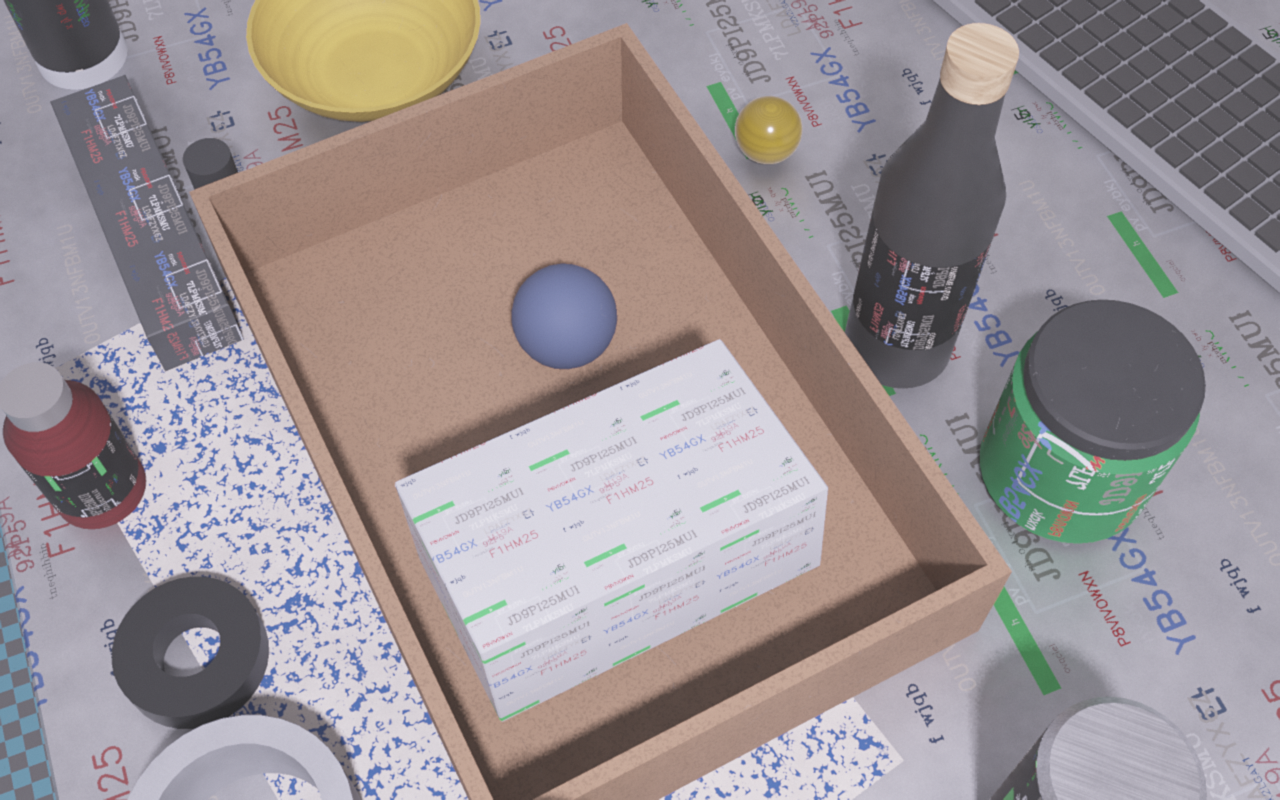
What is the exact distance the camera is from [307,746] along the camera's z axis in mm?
651

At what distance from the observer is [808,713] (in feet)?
2.28

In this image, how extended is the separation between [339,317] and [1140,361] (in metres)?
0.42

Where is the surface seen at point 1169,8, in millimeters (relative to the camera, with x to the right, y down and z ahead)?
(332, -245, 917)

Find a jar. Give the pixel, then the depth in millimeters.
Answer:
[1092,420], 670 millimeters

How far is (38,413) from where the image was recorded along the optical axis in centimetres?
67.3

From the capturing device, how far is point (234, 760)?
0.67m

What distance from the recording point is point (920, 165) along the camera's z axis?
66.4 centimetres

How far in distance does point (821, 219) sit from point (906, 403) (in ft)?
0.43

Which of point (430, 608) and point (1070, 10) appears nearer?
point (430, 608)

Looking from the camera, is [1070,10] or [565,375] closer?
[565,375]

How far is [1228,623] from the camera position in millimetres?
732

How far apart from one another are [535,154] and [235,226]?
183mm

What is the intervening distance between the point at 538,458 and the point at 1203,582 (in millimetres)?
351

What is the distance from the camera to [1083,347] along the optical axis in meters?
0.69

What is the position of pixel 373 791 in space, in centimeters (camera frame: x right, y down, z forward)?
(-12.6, 18.4, 68.9)

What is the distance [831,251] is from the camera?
84.5 cm

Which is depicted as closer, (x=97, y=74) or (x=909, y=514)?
(x=909, y=514)
